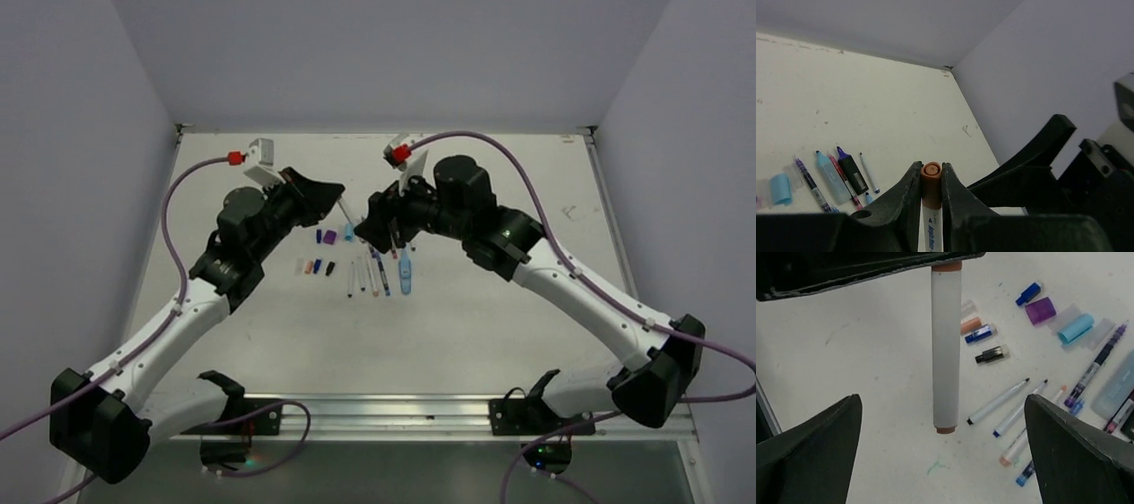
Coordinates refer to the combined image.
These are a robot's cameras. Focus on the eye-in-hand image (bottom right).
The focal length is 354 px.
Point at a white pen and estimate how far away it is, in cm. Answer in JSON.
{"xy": [945, 344], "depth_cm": 15.2}
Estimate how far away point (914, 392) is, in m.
0.44
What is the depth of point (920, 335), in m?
0.46
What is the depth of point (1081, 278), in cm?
43.5
